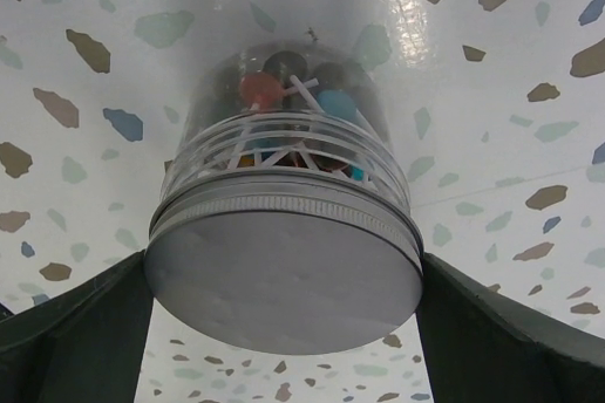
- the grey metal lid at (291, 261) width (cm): 7.5
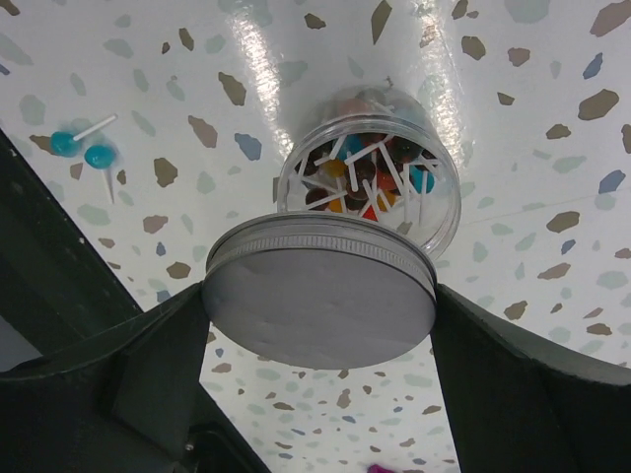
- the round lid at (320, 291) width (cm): 7.5
